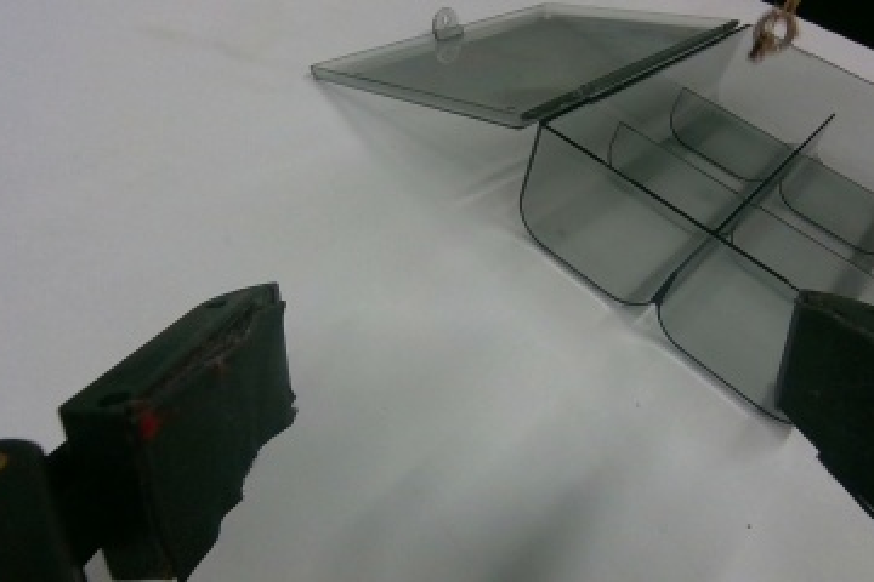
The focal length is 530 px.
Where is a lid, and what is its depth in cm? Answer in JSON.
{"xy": [506, 69], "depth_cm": 27.8}
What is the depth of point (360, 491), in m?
0.126
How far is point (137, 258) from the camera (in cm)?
15.8
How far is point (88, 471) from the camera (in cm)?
5.6
